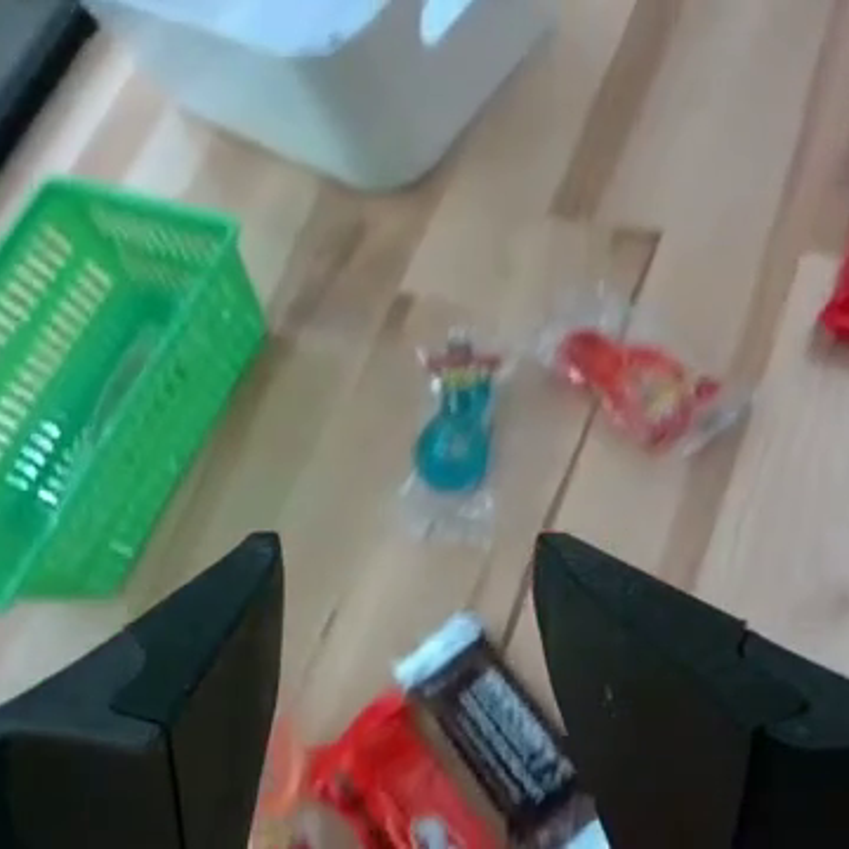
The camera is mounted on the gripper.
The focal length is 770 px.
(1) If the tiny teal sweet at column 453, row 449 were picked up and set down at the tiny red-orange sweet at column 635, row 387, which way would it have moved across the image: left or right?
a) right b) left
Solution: a
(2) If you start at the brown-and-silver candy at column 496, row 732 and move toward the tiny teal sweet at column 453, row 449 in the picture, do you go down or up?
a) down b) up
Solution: b
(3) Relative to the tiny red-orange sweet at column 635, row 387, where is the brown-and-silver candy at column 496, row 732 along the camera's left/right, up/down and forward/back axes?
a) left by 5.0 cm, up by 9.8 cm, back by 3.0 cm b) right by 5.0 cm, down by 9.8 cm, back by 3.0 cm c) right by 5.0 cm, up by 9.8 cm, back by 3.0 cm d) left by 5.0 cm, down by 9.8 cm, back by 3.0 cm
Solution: d
